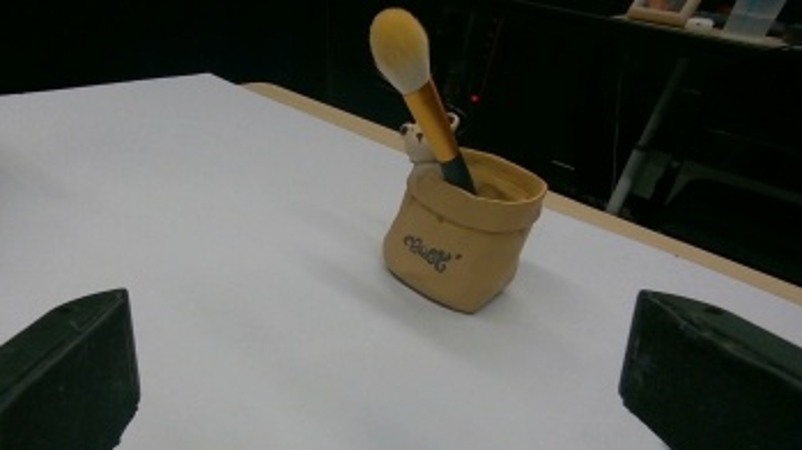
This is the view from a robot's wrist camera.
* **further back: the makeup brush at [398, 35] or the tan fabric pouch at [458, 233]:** tan fabric pouch
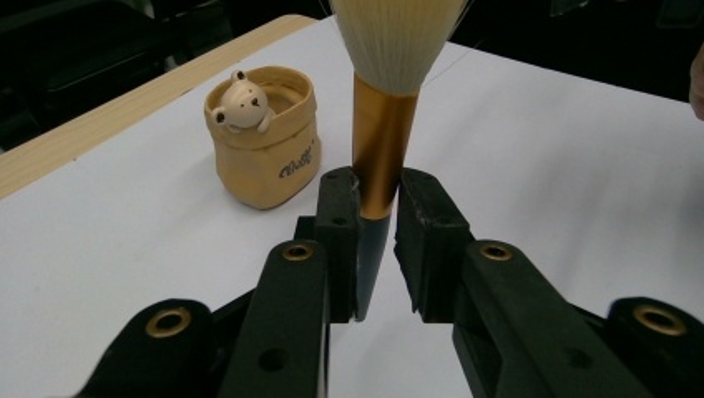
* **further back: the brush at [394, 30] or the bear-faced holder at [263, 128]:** bear-faced holder
